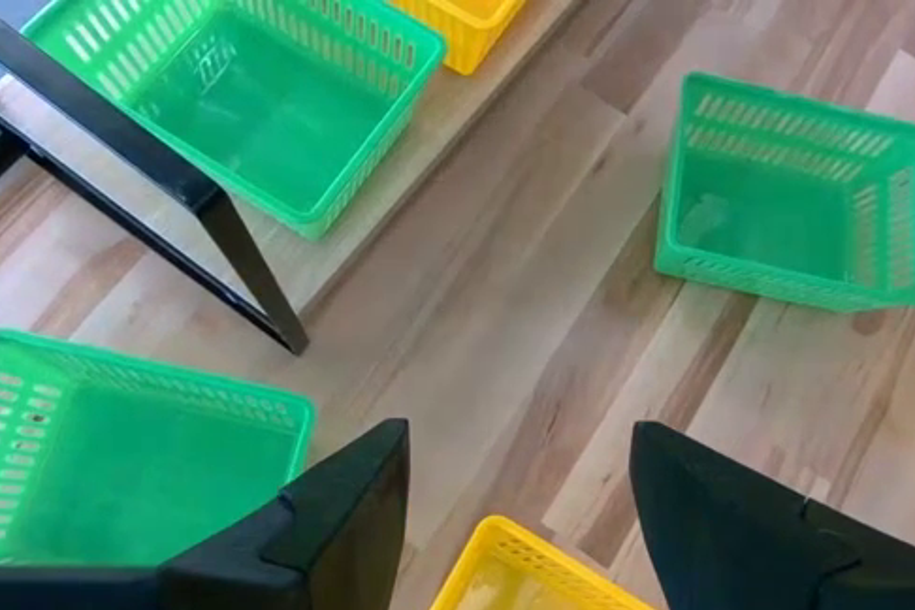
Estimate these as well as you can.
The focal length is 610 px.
> Would the fingertips end up beyond the green basket @ [801, 189] if the gripper moved forward exactly 600 mm? Return JSON.
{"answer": true}
> Quick one: left or right to line the gripper up with the green basket @ [801, 189]? Return JSON.
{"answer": "right"}
> Quick one: down or up in the image to get the gripper clear of the green basket @ [801, 189]? Return JSON.
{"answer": "down"}
